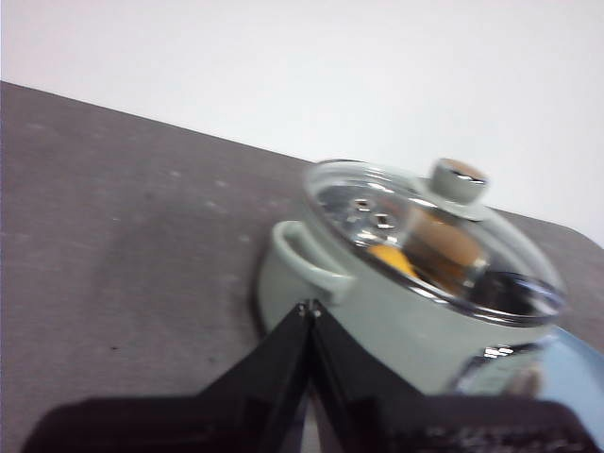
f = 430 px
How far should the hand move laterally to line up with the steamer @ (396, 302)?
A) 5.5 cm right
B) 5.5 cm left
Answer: A
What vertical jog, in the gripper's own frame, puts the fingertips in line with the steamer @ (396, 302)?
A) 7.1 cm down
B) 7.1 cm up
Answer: A
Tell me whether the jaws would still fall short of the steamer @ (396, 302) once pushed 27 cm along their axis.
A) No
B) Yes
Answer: A
